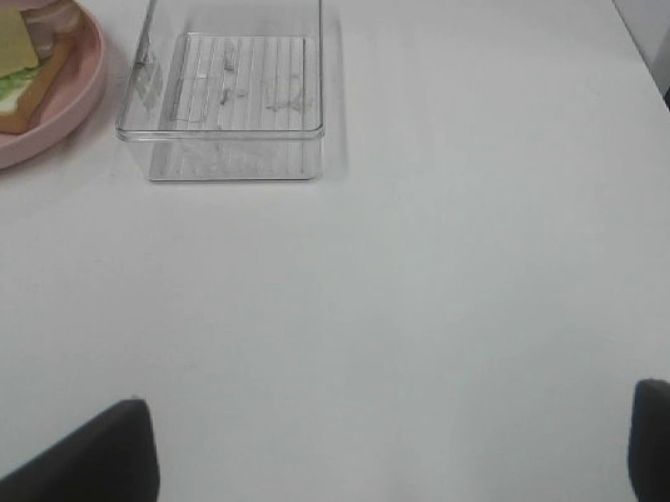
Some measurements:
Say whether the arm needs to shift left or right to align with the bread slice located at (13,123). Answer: left
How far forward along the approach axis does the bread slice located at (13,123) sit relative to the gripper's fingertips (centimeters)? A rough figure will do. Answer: 35
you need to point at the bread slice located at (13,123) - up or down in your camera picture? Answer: up
